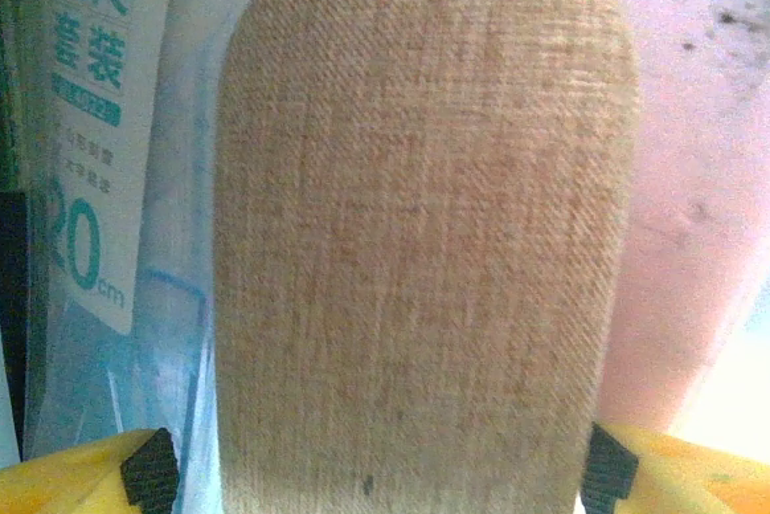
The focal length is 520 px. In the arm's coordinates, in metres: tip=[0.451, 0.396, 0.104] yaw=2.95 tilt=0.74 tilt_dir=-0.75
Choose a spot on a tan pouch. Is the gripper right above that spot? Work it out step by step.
Tan pouch: pixel (417, 269)
Where the gripper would land: (375, 454)
Error right in the picture ≈ 0.015 m
Error up in the picture ≈ 0.034 m
Picture right, in the arm's axes = (cos(yaw), sin(yaw)) = (cos(2.95), sin(2.95)) = (-0.982, 0.190)
Picture up, in the arm's axes = (-sin(yaw), cos(yaw)) = (-0.190, -0.982)
Move = error right × picture right + error up × picture up = 0.015 × (-0.982, 0.190) + 0.034 × (-0.190, -0.982) = (-0.021, -0.031) m
Target = tip + move = (0.451, 0.396) + (-0.021, -0.031) = (0.430, 0.365) m
Length of the move = √((-0.021)² + (-0.031)²) = 0.037 m
Lined up (within 0.02 m)? 0.037 ≥ 0.02, so no
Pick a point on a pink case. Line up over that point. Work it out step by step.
Pink case: pixel (708, 137)
Where the gripper would land: (375, 454)
Error right in the picture ≈ 0.046 m
Error up in the picture ≈ 0.053 m
Picture right, in the arm's axes = (cos(yaw), sin(yaw)) = (cos(2.95), sin(2.95)) = (-0.982, 0.190)
Picture up, in the arm's axes = (-sin(yaw), cos(yaw)) = (-0.190, -0.982)
Move = error right × picture right + error up × picture up = 0.046 × (-0.982, 0.190) + 0.053 × (-0.190, -0.982) = (-0.055, -0.043) m
Target = tip + move = (0.451, 0.396) + (-0.055, -0.043) = (0.396, 0.353) m
Length of the move = √((-0.055)² + (-0.043)²) = 0.070 m
Lined up before the move (within 0.02 m)? 0.070 ≥ 0.02, so no
